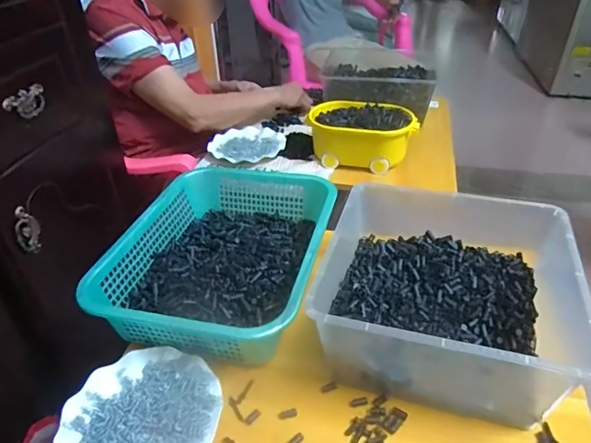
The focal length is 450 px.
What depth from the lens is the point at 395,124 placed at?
0.970 m

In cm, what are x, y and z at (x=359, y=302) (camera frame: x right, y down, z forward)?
(8.4, 10.6, 58.2)

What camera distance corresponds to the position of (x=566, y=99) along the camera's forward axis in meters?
2.347

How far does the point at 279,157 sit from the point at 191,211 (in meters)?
0.297

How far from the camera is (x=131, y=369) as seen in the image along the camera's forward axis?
0.583m

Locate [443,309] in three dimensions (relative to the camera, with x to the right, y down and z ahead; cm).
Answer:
(20.3, 12.1, 61.4)

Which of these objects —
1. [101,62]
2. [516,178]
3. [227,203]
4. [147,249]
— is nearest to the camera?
[147,249]

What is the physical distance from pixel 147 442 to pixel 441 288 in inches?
16.71

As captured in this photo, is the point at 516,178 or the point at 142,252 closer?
the point at 142,252

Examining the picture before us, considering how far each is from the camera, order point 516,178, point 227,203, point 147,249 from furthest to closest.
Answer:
point 516,178 → point 227,203 → point 147,249

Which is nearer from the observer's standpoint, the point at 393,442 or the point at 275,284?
the point at 393,442

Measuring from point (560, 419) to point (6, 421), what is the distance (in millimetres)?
886

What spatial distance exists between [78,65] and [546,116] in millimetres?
2375

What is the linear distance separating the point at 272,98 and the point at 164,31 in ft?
1.037

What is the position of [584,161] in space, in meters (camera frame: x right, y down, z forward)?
(1.480, -0.309, 2.305)

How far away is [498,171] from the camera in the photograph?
2.260 m

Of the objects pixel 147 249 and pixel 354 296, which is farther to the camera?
pixel 147 249

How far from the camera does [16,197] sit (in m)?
0.734

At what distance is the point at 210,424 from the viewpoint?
0.511 m

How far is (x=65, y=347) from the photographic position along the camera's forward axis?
2.881 feet

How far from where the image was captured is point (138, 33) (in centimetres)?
105.4

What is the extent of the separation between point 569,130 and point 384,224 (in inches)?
83.47

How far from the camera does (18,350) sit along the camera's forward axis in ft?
2.598
